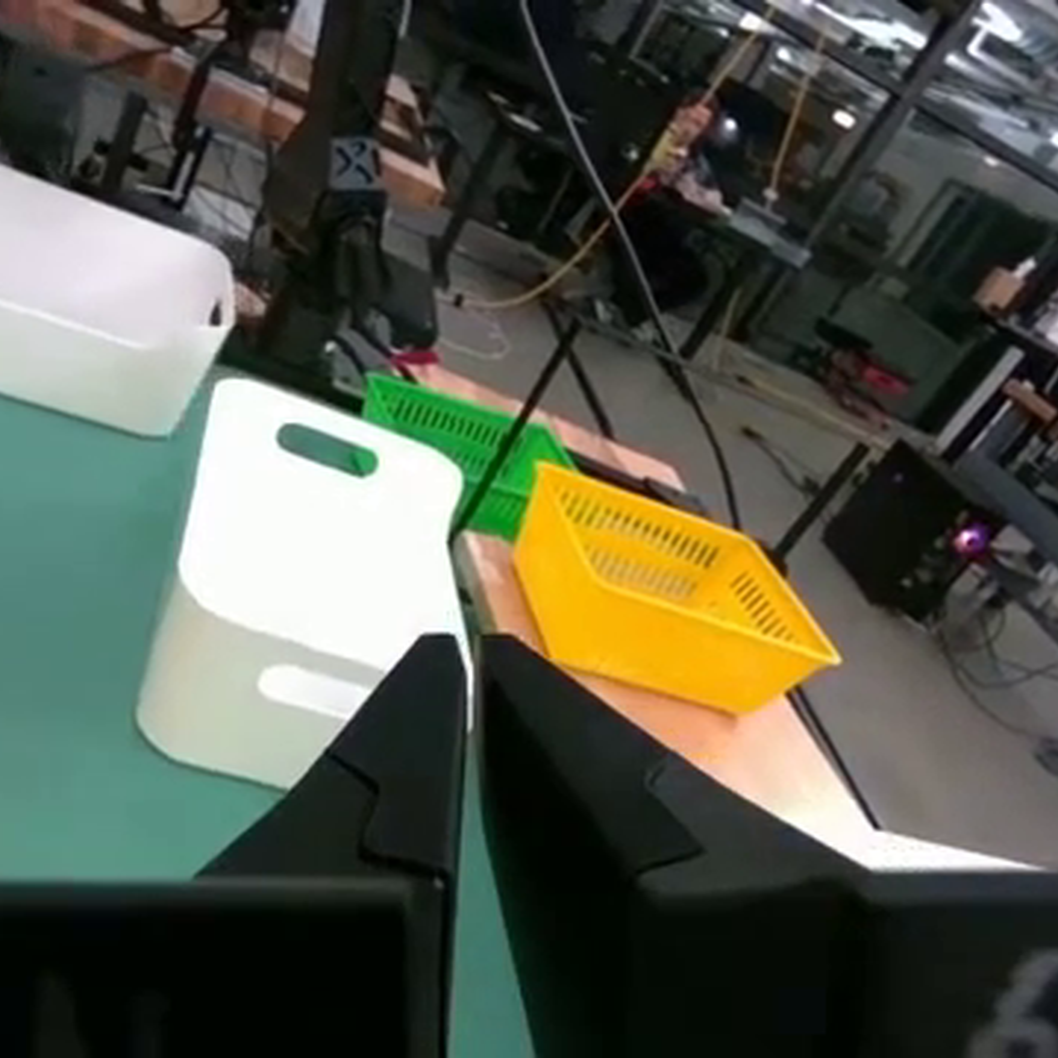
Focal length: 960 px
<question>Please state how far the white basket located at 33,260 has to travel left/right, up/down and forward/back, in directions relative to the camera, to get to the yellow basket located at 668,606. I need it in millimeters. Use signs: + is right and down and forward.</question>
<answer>347, 199, -140</answer>
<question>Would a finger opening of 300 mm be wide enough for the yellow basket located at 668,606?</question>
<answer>yep</answer>
